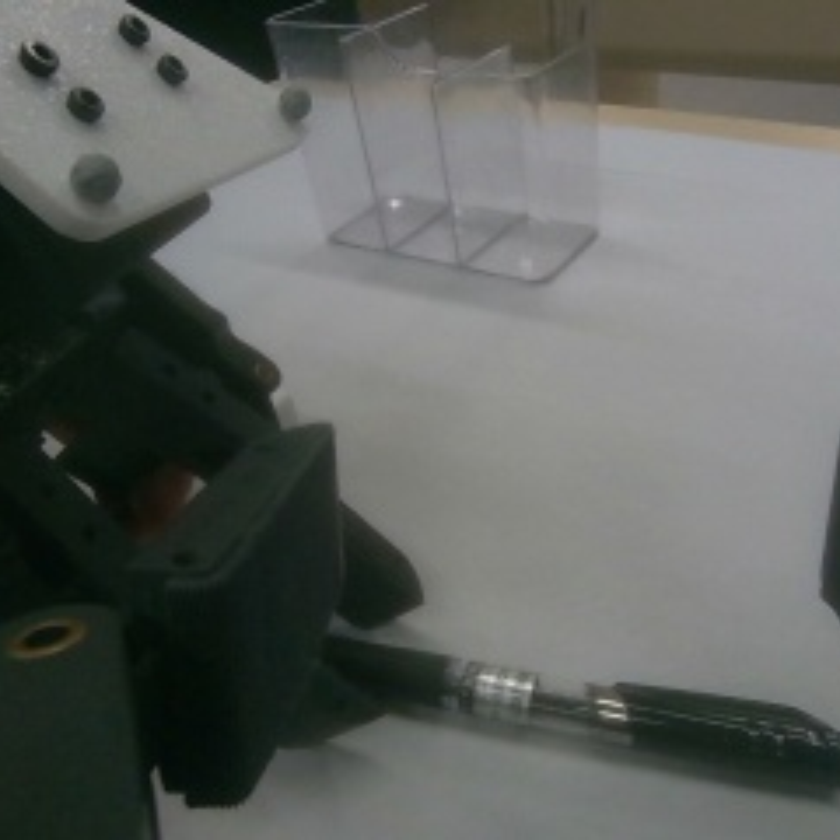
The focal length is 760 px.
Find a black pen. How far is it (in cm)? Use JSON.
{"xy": [701, 726], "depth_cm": 16.0}
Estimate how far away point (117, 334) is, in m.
0.16
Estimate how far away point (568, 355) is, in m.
0.28
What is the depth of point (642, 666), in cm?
18.2
